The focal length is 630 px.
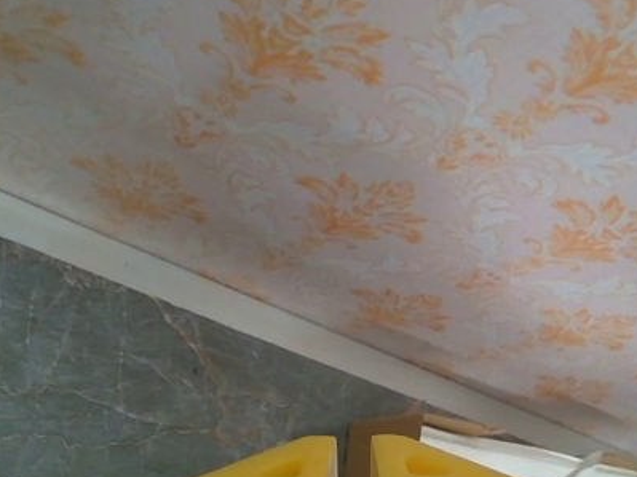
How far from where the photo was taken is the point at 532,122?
189 millimetres

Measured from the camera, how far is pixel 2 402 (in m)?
0.25

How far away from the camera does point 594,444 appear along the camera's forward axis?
0.47 m

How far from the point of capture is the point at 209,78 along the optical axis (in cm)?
19.9

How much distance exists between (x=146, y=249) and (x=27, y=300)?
0.07m

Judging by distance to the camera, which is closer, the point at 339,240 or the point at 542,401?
the point at 339,240

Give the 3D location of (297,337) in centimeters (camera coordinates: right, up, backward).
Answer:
(-1.1, -5.3, -33.6)

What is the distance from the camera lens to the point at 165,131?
228 mm

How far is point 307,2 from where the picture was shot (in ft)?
0.54

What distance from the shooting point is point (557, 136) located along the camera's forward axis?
0.19 meters

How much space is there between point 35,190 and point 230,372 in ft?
0.40

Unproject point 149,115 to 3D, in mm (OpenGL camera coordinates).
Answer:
(-59, 43, -222)

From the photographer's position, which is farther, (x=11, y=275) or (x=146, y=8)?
(x=11, y=275)

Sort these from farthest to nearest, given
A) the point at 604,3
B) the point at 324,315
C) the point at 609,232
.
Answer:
the point at 324,315 → the point at 609,232 → the point at 604,3

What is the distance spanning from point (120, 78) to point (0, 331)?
0.392 feet

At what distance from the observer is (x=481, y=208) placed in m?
0.23

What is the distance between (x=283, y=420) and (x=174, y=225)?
110 millimetres

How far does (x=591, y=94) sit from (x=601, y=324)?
16.4 centimetres

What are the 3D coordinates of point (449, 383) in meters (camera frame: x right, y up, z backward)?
(0.084, -0.093, -0.400)

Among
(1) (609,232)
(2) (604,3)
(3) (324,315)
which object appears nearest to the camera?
(2) (604,3)

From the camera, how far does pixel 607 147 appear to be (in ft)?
0.63

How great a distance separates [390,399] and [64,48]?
0.815 ft

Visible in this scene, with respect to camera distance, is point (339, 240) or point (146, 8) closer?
point (146, 8)
